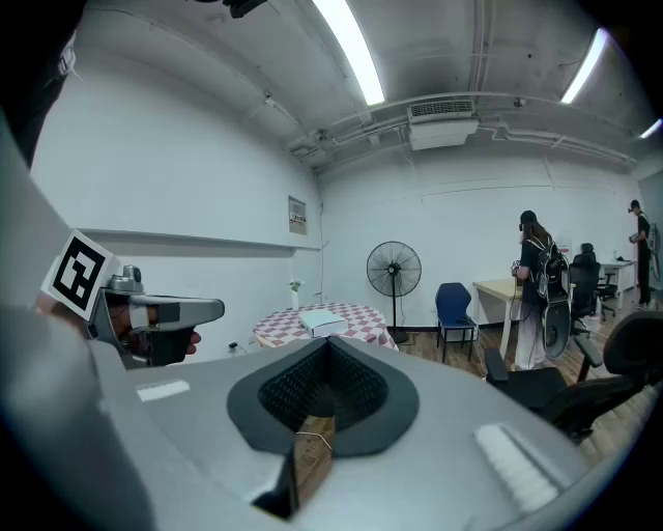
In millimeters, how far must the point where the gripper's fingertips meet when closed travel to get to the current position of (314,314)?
1064

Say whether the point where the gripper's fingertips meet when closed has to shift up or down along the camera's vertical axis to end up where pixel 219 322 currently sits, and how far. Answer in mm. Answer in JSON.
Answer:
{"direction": "down", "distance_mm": 527}

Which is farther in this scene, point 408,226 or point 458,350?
point 408,226

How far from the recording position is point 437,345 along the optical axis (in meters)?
1.646

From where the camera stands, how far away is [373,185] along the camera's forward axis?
7.955ft

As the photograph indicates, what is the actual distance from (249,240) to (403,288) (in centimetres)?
199.5

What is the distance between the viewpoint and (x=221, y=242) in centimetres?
137.3

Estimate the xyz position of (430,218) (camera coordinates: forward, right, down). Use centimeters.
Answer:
(206.5, 150.5, -64.1)

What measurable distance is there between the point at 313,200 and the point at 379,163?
1323 mm

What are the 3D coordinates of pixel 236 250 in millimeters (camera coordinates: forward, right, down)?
(1524, -987, -114)

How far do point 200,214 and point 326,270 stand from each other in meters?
2.110

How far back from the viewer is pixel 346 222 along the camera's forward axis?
265.8cm

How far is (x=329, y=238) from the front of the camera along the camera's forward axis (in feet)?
9.173

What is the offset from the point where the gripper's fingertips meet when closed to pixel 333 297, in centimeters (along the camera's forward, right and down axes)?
(265.7, 6.9, 59.1)

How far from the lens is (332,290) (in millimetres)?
2774

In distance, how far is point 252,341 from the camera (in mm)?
1552

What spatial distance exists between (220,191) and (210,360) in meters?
1.580

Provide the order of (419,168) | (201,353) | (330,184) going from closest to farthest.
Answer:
(201,353)
(419,168)
(330,184)

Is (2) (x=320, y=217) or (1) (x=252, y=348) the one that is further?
(2) (x=320, y=217)

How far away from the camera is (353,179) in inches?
101.09

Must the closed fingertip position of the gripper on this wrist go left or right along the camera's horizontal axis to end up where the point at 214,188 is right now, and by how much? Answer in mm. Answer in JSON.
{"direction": "left", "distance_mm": 1037}

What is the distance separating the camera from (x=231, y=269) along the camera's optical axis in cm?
145.4

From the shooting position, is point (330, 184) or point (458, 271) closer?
point (458, 271)

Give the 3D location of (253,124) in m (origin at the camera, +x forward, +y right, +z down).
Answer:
(1.485, -0.959, -1.713)

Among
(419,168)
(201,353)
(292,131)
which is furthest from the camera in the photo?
(419,168)

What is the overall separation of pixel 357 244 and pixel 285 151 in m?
1.853

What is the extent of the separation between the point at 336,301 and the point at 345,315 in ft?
5.055
